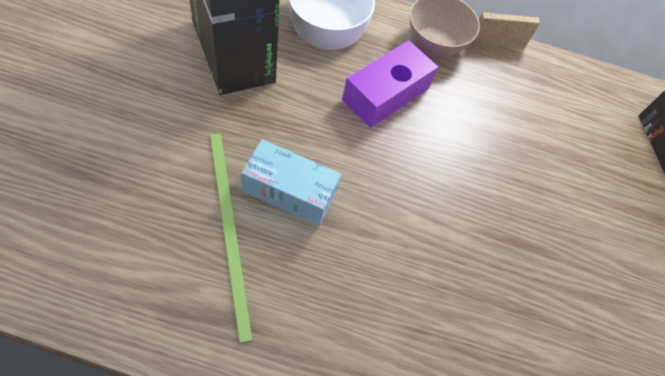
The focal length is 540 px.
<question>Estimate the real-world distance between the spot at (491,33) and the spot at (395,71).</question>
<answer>5.8 inches</answer>
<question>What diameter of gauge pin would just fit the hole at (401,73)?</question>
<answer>0.9 inches</answer>
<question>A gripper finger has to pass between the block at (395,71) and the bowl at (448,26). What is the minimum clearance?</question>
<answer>0.7 inches</answer>
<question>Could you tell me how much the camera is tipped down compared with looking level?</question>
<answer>61 degrees</answer>
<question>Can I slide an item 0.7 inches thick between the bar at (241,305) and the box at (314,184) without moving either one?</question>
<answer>no</answer>
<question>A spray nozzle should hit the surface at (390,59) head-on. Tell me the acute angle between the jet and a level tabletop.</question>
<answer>90 degrees</answer>
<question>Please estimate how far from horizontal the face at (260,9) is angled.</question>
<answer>90 degrees</answer>
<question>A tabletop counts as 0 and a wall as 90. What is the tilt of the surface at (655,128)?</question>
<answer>90 degrees</answer>
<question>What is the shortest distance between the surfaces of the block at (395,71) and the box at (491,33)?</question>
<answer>3.8 inches</answer>
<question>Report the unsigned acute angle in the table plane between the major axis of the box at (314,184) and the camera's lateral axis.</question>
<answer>23 degrees</answer>
